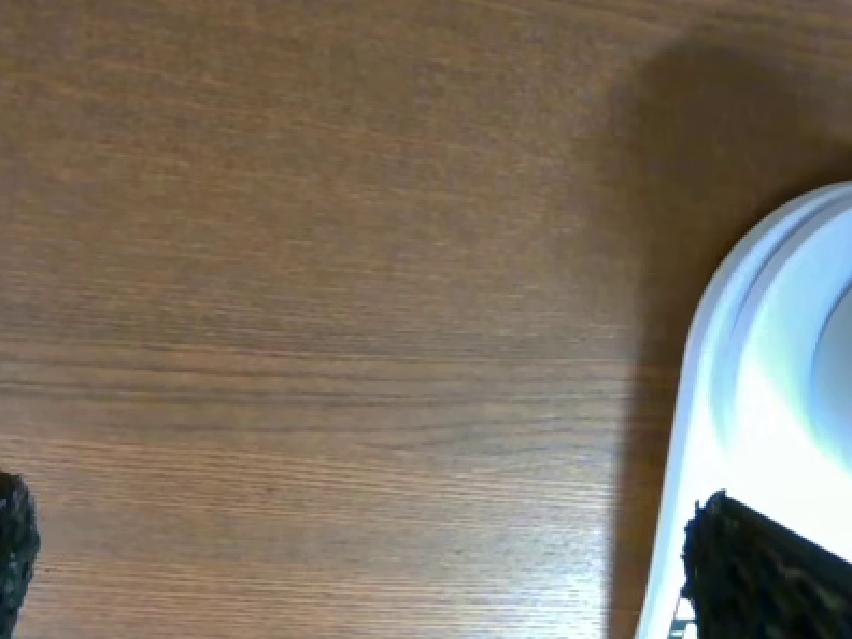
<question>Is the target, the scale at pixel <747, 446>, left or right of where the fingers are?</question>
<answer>Confirmed: right.</answer>
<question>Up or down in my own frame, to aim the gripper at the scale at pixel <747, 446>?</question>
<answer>Go down.</answer>
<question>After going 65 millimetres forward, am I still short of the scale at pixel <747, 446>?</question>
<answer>Yes.</answer>
